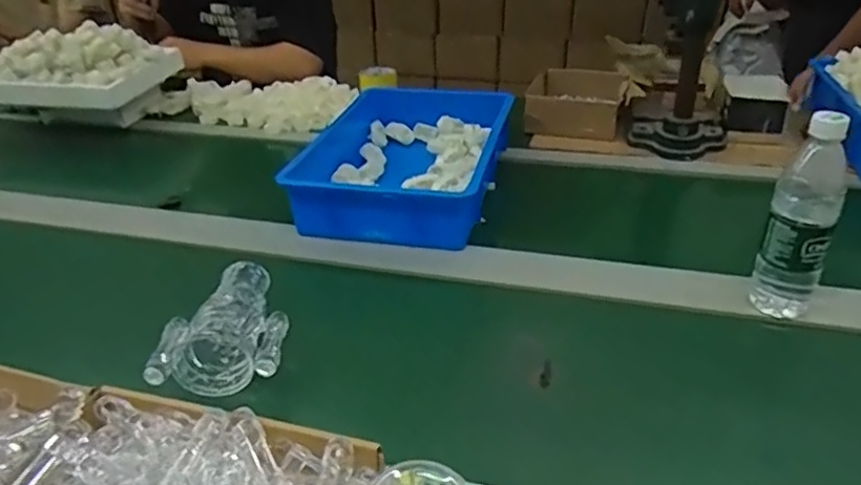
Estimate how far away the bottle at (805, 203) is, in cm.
69.2
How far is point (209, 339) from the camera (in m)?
0.684
